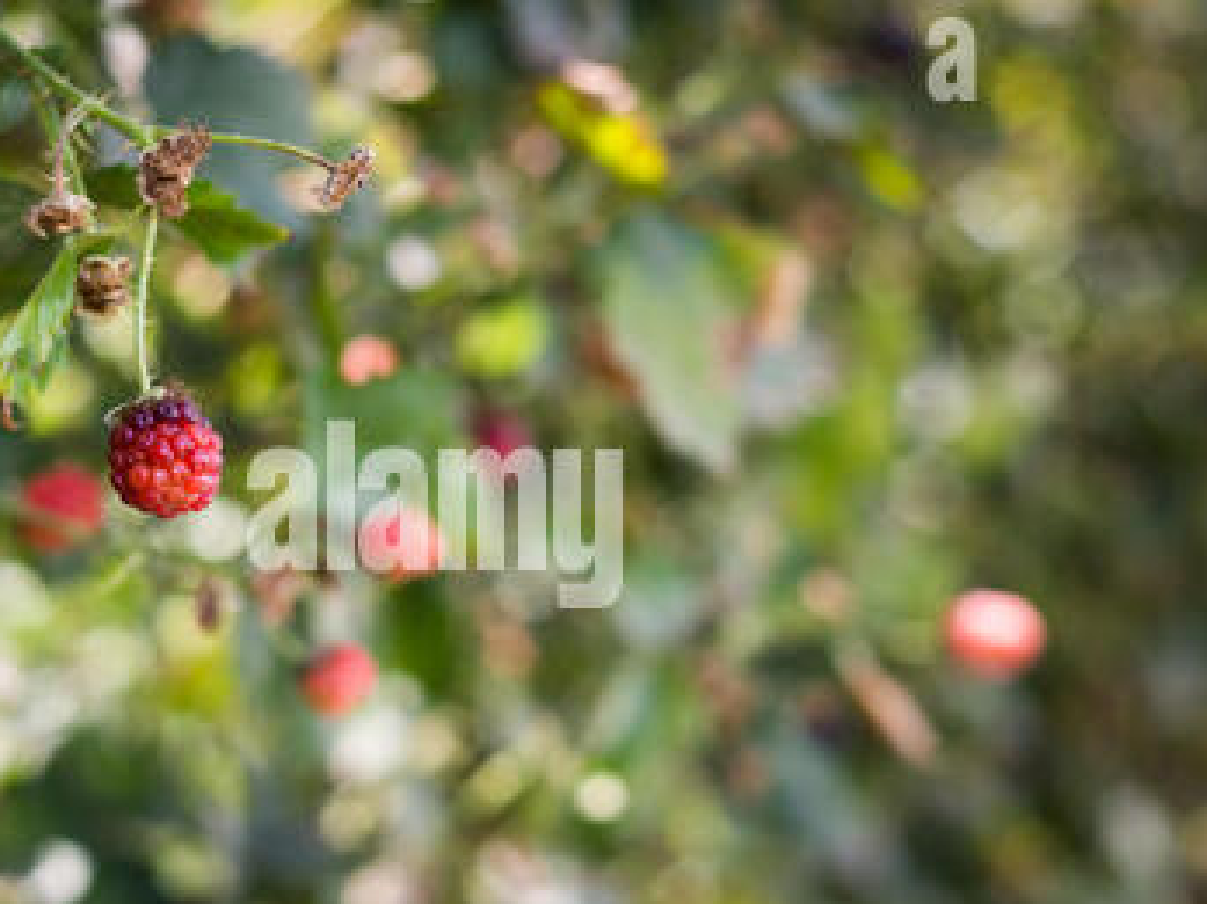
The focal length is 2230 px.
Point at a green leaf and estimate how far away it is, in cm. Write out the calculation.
Pixel: (673, 335)
Edge pixels: (641, 217), (714, 471)
Size in pixels = sqrt((714 - 641)^2 + (471 - 217)^2) = 264 px
Physical size: about 6.2 cm
Distance from the camera = focal length * physical size / size in pixels = 2230 * 6.2 / 264 = 52.4 cm
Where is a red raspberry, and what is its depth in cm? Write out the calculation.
Pixel: (165, 457)
Edge pixels: (147, 398), (182, 512)
Size in pixels = sqrt((182 - 147)^2 + (512 - 398)^2) = 119 px
Physical size: about 1.7 cm
Distance from the camera = focal length * physical size / size in pixels = 2230 * 1.7 / 119 = 31.9 cm
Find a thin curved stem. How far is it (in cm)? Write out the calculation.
Pixel: (144, 297)
Edge pixels: (140, 391), (151, 206)
Size in pixels = sqrt((151 - 140)^2 + (391 - 206)^2) = 185 px
Physical size: about 2.5 cm
Distance from the camera = focal length * physical size / size in pixels = 2230 * 2.5 / 185 = 30.1 cm
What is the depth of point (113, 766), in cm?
59.4
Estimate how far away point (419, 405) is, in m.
0.459
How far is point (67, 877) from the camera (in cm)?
58.3
